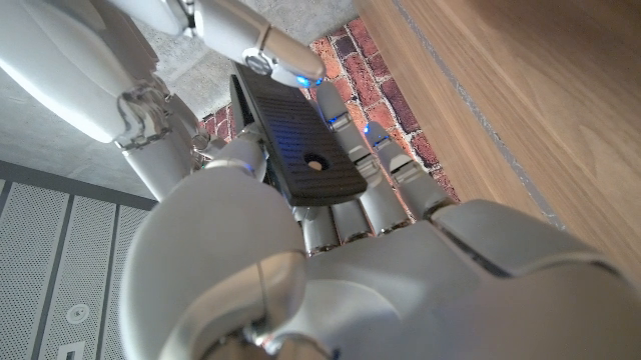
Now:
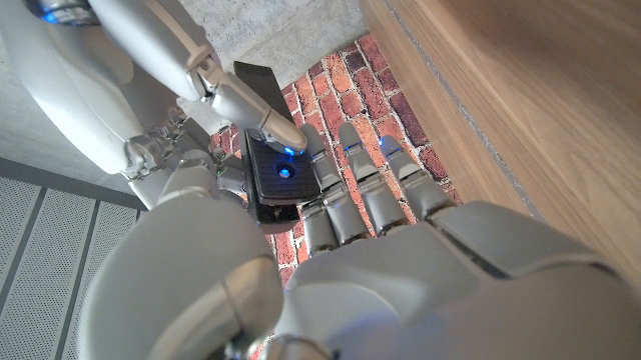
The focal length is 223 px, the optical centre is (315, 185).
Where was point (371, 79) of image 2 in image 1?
[361, 64]
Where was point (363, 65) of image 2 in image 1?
[353, 50]
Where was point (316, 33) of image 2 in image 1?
[305, 16]
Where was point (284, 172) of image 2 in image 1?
moved
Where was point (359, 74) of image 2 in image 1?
[349, 59]
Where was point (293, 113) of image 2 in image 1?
hidden
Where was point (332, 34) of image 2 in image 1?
[320, 17]
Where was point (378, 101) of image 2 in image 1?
[368, 87]
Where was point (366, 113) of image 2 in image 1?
[356, 100]
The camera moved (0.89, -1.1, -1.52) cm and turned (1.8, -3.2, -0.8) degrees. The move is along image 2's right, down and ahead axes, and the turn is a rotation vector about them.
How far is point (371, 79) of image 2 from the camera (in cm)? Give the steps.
Same point in image 1: (361, 64)
Lens distortion: small, but non-square pixels can throw off triangulation
Estimated depth ≈ 73.2 cm
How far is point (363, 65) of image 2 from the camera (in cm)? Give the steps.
Same point in image 1: (353, 50)
Lens distortion: small, but non-square pixels can throw off triangulation
Estimated depth ≈ 76.3 cm
